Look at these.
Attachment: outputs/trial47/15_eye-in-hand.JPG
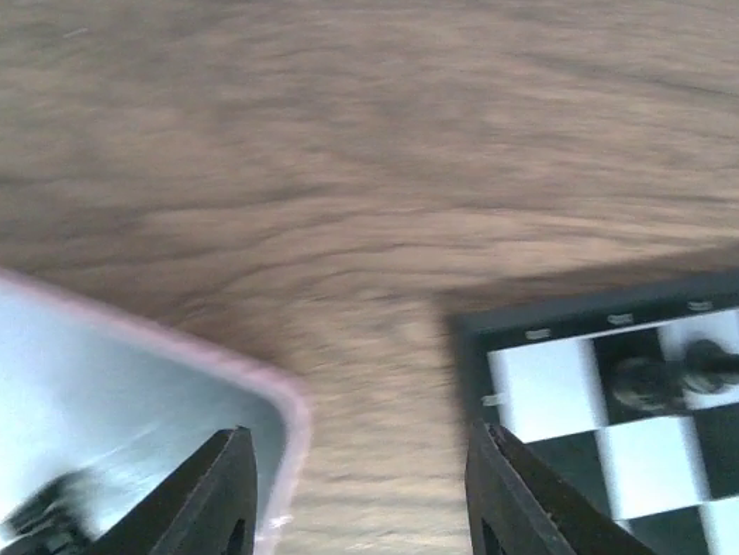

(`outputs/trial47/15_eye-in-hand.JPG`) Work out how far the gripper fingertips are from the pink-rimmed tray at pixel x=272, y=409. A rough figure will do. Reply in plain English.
The pink-rimmed tray at pixel x=272, y=409 sits 111mm from the gripper's fingertips.
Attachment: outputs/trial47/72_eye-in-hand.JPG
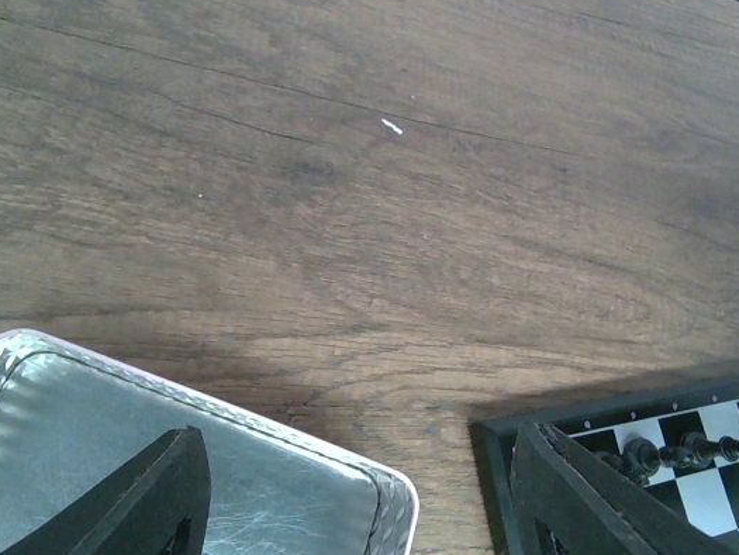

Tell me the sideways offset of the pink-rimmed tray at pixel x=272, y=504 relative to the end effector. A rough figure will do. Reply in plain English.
Measured sideways from the fingers, the position of the pink-rimmed tray at pixel x=272, y=504 is 39mm left.
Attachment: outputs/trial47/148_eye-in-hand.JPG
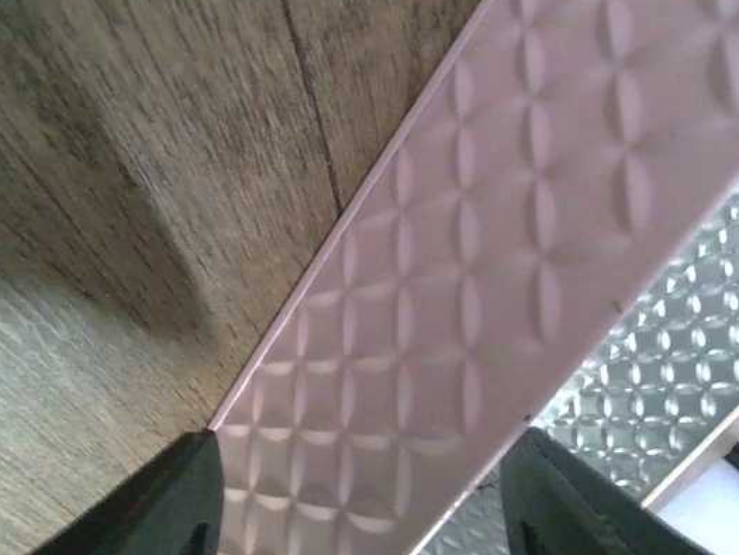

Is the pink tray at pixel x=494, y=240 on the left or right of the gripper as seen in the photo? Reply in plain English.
Measured against the claw, the pink tray at pixel x=494, y=240 lies right.
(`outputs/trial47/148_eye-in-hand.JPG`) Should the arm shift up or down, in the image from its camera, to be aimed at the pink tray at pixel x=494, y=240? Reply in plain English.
For the fingers to point right at the pink tray at pixel x=494, y=240, the wrist-cam view says move up.
